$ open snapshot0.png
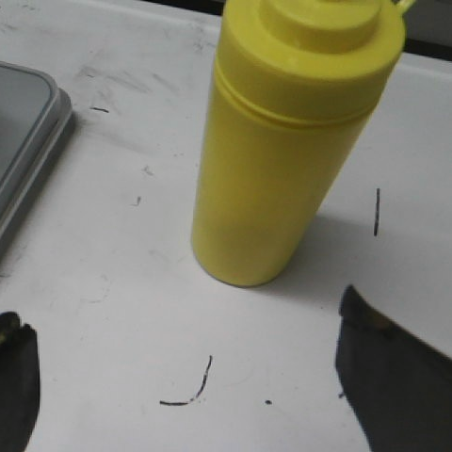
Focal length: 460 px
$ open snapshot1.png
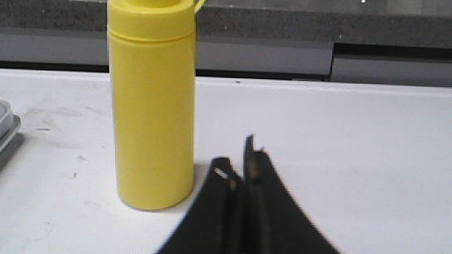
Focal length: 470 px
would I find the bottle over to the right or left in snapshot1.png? Left
